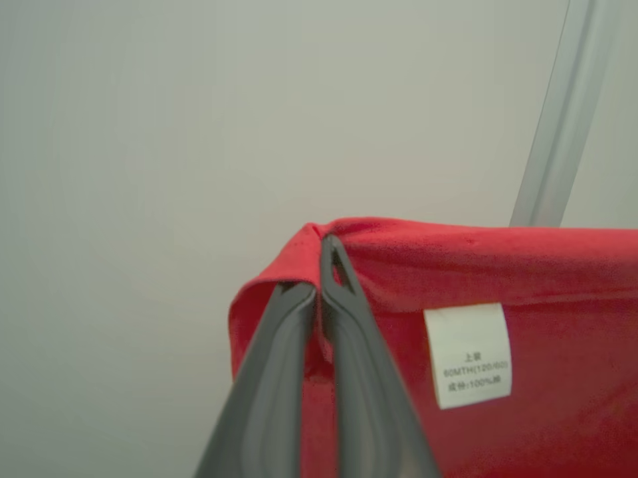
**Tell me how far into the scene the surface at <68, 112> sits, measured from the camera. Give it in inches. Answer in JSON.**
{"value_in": 12.0}

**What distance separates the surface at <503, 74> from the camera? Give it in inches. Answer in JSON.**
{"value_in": 14.6}

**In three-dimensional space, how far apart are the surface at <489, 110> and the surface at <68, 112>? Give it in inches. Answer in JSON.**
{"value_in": 18.0}

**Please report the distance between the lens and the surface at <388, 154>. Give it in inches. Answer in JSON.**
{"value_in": 14.4}

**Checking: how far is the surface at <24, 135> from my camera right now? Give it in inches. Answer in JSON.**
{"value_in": 11.9}

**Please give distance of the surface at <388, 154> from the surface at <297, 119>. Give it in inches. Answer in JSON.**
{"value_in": 4.3}

